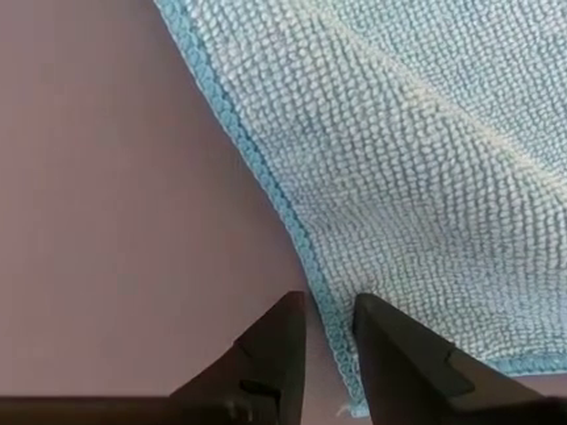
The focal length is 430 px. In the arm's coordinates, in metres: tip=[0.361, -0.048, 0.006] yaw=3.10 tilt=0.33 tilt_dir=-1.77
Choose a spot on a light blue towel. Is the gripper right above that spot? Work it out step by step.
Light blue towel: at (467, 133)
Spot straight below the gripper: (328, 311)
Error right in the image ≈ 0.027 m
Error up in the image ≈ 0.042 m
Image right, in the arm's axes = (cos(yaw), sin(yaw)) = (cos(3.10), sin(3.10)) = (-0.999, 0.042)
Image up, in the arm's axes = (-sin(yaw), cos(yaw)) = (-0.042, -0.999)
Move = error right · image right + error up · image up = 0.027 · (-0.999, 0.042) + 0.042 · (-0.042, -0.999) = (-0.029, -0.041) m
New position = tip + move = (0.361, -0.048) + (-0.029, -0.041) = (0.332, -0.089) m
Length of the move = √((-0.029)² + (-0.041)²) = 0.050 m
Lined up (within 0.02 m)? 0.050 ≥ 0.02, so no
